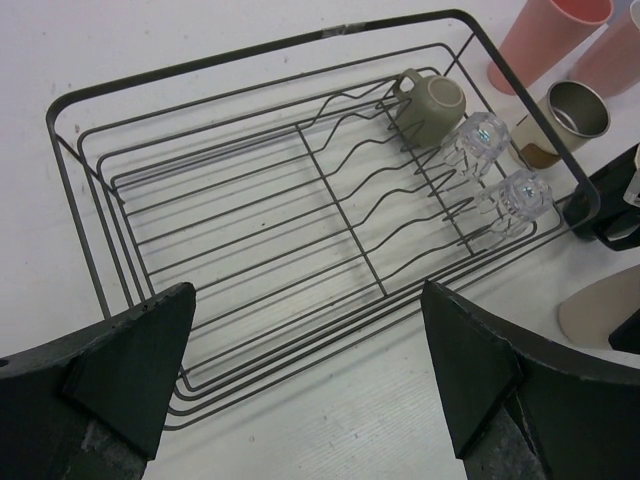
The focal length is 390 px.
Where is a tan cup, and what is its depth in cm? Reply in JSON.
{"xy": [432, 107], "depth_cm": 39.7}
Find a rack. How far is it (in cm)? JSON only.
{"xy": [278, 194], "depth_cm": 40.8}
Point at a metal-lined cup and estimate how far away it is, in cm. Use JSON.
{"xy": [576, 112], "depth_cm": 45.6}
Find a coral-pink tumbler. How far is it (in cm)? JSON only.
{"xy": [550, 27], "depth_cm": 42.5}
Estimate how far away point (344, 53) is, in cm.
49.3
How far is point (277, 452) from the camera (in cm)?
33.0
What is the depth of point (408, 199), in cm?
43.8
